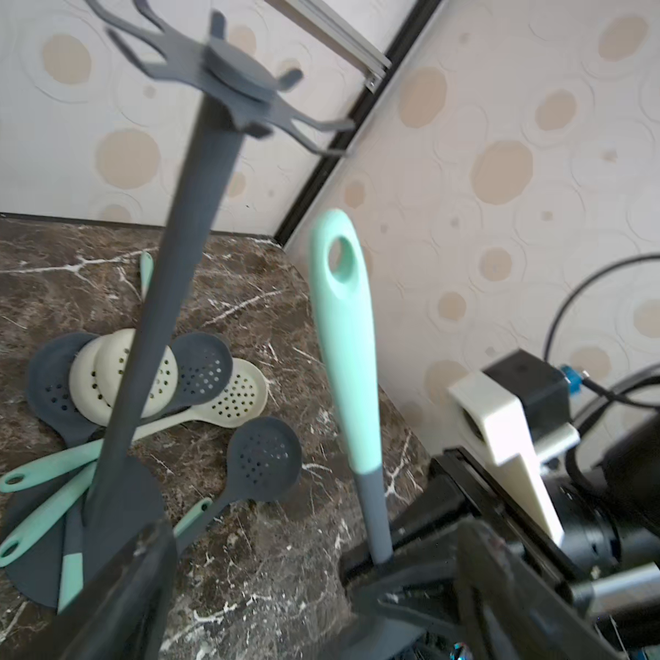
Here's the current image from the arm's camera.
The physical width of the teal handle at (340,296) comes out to 1.8 cm.
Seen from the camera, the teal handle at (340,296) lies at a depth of 11.6 cm.
